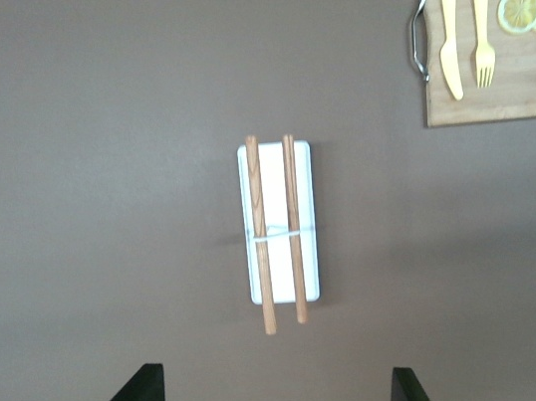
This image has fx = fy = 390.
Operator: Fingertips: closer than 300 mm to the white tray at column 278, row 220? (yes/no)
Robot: No.
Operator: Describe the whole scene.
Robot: A white rectangular dish with two wooden sticks lying across it sits on a plain grey-brown surface. In the top right corner is part of a wooden board with a metal handle, holding a pale knife, a fork and a citrus slice. Two dark gripper tips show at the bottom edge.
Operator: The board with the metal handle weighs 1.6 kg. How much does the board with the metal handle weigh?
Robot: 1.6 kg
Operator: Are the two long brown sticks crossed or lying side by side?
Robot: They are lying side by side without crossing.
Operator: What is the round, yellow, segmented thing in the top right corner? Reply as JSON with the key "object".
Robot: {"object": "lemon slice"}
